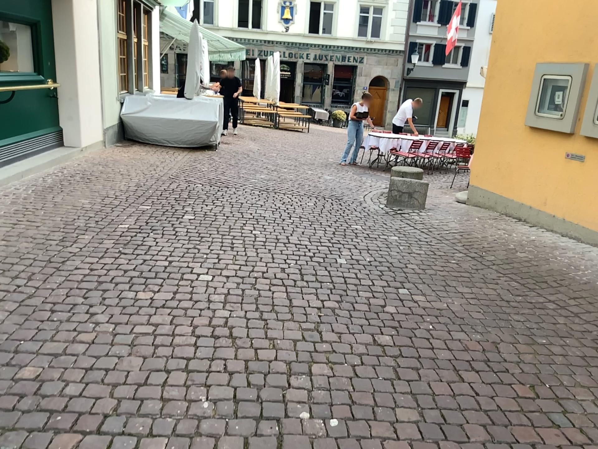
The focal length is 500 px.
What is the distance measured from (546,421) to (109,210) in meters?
4.17

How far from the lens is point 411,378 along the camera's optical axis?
2.44m

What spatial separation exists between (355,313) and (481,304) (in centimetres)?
98

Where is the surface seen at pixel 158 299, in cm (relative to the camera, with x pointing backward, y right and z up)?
(-308, -84, -46)

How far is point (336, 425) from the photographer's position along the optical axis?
2.05m

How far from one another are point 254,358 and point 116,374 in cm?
66

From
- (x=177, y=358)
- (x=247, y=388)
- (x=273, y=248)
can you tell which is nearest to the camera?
(x=247, y=388)

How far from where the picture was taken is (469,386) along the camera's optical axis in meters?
2.42

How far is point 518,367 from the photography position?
2645 mm

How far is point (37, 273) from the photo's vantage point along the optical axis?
3344 millimetres

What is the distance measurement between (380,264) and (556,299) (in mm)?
1322

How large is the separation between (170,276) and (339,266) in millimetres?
1323

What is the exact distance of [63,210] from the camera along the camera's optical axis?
4832mm

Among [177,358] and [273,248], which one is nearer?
[177,358]

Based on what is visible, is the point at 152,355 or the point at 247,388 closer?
the point at 247,388

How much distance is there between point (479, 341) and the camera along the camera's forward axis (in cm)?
289

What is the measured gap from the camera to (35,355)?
239cm

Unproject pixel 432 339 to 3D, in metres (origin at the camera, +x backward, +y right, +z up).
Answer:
(-2.87, 0.80, -0.66)

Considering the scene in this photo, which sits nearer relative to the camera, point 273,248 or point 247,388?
point 247,388

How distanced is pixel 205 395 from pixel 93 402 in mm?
465

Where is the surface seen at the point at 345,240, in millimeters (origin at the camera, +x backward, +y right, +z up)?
(-4730, 491, -153)

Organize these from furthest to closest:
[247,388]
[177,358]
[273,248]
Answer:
1. [273,248]
2. [177,358]
3. [247,388]

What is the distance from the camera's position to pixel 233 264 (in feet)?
12.5
